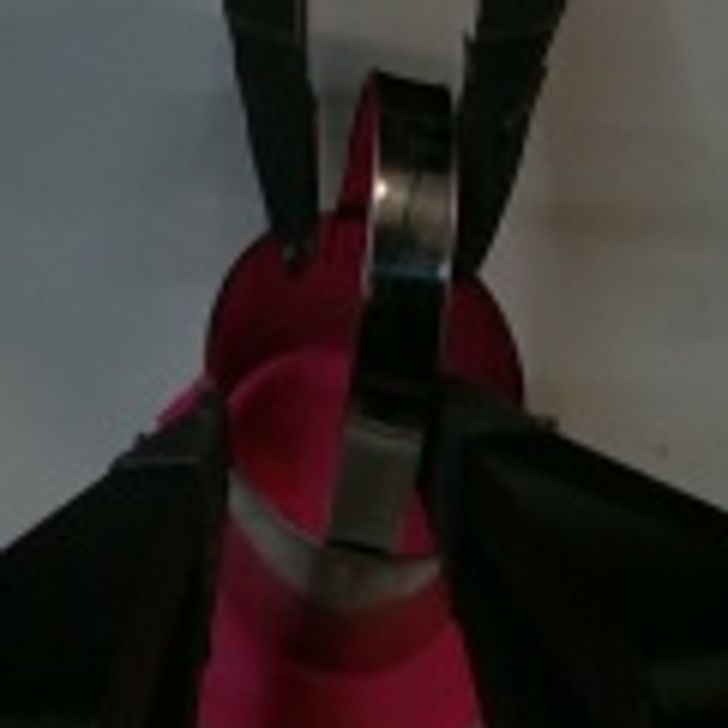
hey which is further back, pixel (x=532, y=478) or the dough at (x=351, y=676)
The dough at (x=351, y=676).
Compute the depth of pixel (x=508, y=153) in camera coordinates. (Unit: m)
Roughly 0.165 metres.
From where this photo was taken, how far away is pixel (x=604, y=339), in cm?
Roughly 20.3 centimetres.
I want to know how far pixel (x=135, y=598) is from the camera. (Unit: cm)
Roughly 8.6 centimetres.
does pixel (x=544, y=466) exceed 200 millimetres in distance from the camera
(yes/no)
No.
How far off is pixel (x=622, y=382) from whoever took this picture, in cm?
Roughly 19.8 centimetres.
